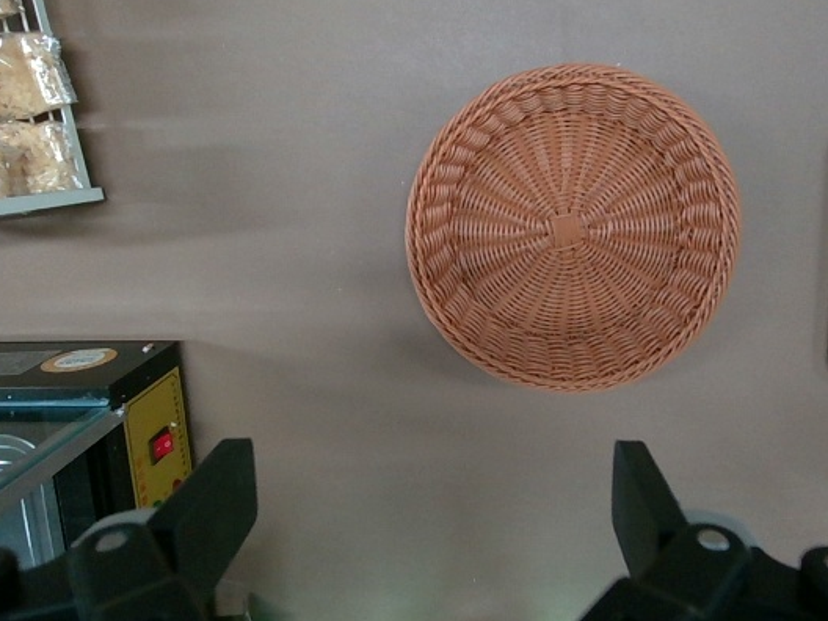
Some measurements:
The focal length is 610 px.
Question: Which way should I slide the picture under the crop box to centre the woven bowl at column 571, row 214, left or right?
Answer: Left.

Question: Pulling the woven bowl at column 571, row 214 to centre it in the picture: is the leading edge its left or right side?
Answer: Left.

